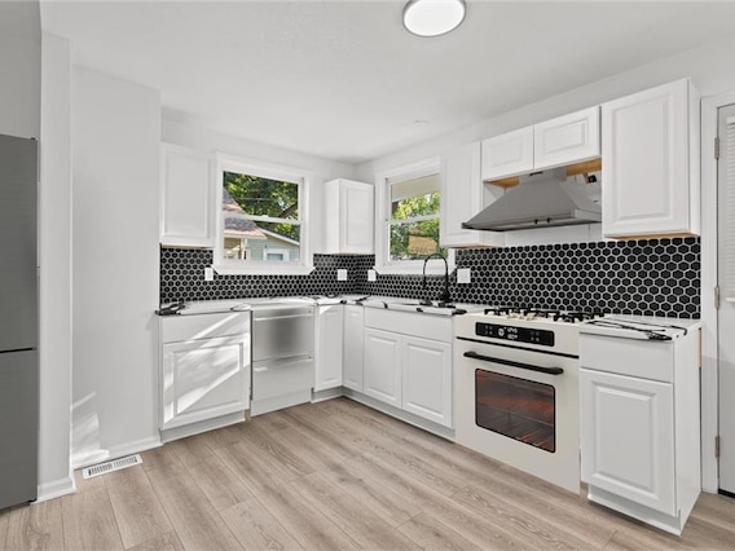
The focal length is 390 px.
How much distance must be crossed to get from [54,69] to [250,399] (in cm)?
255

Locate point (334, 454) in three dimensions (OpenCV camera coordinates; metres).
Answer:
(-0.23, 1.22, 2.69)

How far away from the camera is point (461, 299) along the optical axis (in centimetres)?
360

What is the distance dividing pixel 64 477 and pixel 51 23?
2.47 meters

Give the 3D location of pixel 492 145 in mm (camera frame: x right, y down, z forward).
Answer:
(941, -983, 2993)

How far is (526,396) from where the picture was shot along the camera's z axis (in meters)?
2.46

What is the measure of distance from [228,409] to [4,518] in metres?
1.37

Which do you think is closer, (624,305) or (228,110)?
(624,305)

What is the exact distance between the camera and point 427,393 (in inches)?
120

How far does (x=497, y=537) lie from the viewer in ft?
6.07

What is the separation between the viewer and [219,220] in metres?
3.70

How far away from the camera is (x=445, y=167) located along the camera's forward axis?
334 centimetres

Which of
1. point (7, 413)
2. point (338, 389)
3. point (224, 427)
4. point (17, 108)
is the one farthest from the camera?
point (338, 389)

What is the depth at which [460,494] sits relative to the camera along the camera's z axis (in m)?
2.20

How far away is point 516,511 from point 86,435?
262 centimetres

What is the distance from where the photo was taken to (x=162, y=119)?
3.34m

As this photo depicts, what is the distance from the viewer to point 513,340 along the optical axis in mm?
2487

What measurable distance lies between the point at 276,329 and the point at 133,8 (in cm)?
234

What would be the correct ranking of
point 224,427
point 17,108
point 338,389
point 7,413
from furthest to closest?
point 338,389 > point 224,427 > point 17,108 > point 7,413

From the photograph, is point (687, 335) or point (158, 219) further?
point (158, 219)

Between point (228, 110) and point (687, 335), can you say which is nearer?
point (687, 335)

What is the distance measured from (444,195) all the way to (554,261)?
3.35ft

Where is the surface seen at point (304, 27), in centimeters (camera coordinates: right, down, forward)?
(-34, -132, 210)
